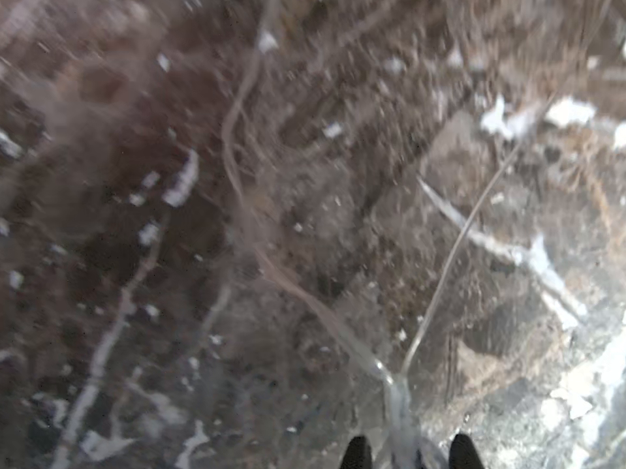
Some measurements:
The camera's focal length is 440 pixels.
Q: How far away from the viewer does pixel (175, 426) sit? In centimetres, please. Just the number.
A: 18.5
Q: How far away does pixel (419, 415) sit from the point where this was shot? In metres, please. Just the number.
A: 0.153
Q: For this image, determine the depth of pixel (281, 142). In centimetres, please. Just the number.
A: 16.7
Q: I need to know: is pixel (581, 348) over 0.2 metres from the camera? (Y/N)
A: N.
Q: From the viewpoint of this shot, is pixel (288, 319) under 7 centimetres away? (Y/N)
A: N.
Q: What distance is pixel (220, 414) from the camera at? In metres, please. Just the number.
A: 0.178
